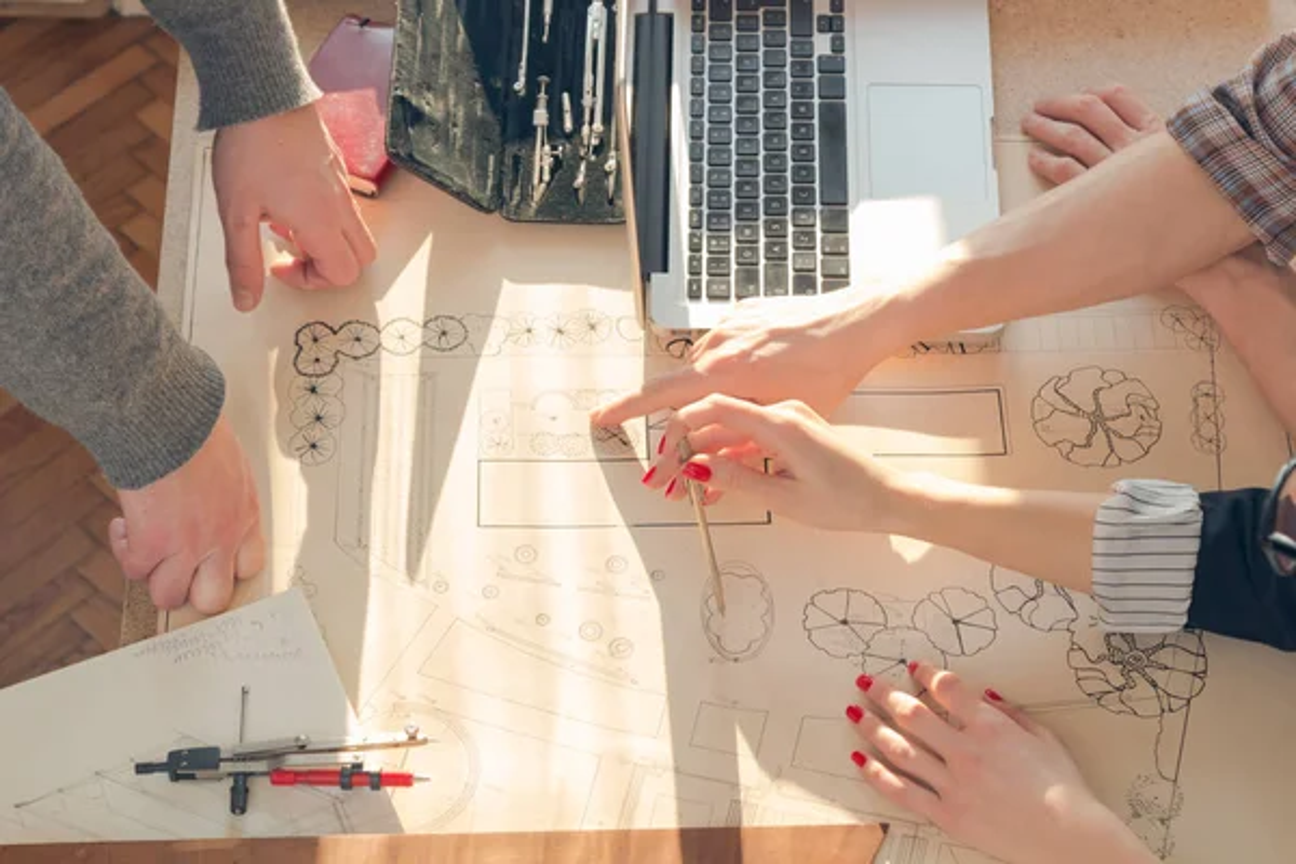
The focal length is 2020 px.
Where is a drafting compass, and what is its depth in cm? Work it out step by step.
Pixel: (290, 763)
Opposite edges: (135, 767), (430, 739)
Size in the image = √((430 - 135)² + (767 - 739)²) = 296 px
Actual size ≈ 18.0 cm
Depth = focal length · actual size / size in the image = 2020 · 18.0 / 296 = 122.8 cm
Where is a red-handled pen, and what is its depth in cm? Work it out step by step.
Pixel: (344, 778)
Opposite edges: (271, 778), (430, 778)
Size in the image = 430 - 271 = 159 px
Actual size ≈ 9.6 cm
Depth = focal length · actual size / size in the image = 2020 · 9.6 / 159 = 122.0 cm
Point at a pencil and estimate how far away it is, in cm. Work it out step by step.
Pixel: (703, 525)
Opposite edges: (681, 439), (722, 616)
Size in the image = √((722 - 681)² + (616 - 439)²) = 182 px
Actual size ≈ 11.5 cm
Depth = focal length · actual size / size in the image = 2020 · 11.5 / 182 = 127.6 cm
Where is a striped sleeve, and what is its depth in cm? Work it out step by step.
Pixel: (1145, 556)
Opposite edges: (1137, 631), (1154, 480)
Size in the image = √((1154 - 1137)² + (631 - 480)²) = 152 px
Actual size ≈ 9.3 cm
Depth = focal length · actual size / size in the image = 2020 · 9.3 / 152 = 123.6 cm
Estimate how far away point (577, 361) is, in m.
1.345
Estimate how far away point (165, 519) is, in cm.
124.6
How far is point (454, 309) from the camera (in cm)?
135.7
